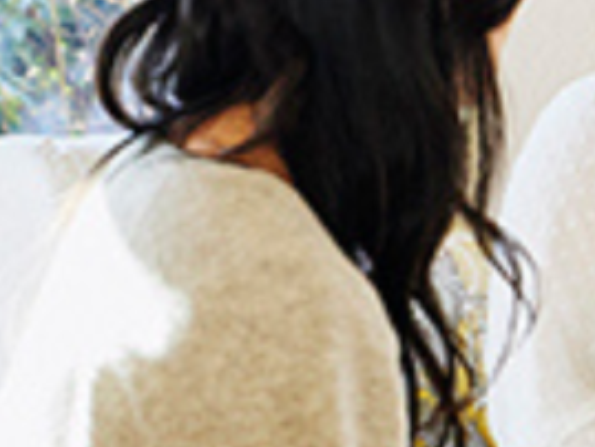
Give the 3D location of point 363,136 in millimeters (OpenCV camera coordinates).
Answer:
(37, -48, 1325)

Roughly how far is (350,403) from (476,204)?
0.96ft

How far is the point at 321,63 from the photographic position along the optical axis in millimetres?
1327

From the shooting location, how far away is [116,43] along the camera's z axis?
1.39 m

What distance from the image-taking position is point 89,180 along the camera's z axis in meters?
1.38

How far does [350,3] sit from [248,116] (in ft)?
0.27

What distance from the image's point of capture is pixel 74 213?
1397mm

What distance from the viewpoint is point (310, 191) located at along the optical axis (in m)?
1.33

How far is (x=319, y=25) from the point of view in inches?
52.0

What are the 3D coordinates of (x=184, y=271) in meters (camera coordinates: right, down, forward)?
(-0.06, 0.02, 1.22)

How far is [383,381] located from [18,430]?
213mm

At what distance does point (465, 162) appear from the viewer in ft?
4.55

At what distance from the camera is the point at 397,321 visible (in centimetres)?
144

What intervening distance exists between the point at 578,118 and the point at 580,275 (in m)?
0.15

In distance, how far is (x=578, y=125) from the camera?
7.28 feet

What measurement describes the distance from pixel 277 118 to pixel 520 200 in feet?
3.13

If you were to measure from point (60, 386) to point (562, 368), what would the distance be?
0.95 m

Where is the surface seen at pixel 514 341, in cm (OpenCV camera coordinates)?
(20, 11, 218)
